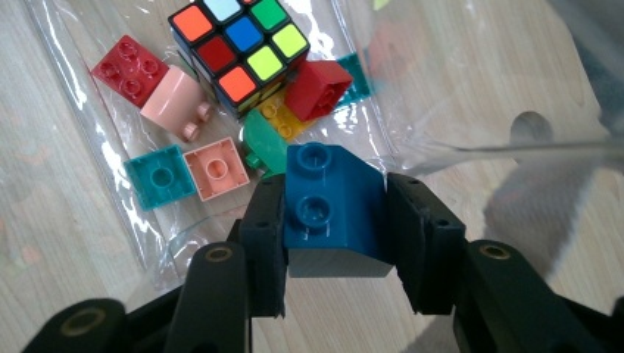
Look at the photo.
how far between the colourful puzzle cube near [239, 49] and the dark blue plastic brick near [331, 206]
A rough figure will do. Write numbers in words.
Thirteen centimetres
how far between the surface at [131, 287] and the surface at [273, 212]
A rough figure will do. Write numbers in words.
Eighteen centimetres
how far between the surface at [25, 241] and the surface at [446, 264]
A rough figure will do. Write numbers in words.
Twenty-four centimetres
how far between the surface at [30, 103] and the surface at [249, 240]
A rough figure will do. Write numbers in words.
Twenty-one centimetres
